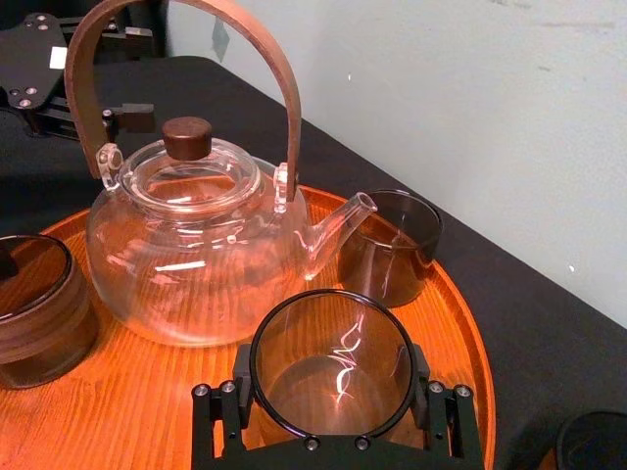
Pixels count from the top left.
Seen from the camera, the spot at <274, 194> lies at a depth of 23 centimeters.
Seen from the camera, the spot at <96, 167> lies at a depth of 23 centimeters.
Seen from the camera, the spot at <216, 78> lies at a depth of 67 centimeters.
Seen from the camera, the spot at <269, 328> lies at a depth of 18 centimeters.
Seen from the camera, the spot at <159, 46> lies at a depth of 93 centimeters.
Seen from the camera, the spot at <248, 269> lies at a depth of 22 centimeters.
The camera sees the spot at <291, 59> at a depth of 54 centimeters.
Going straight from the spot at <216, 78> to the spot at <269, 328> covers 61 centimeters.
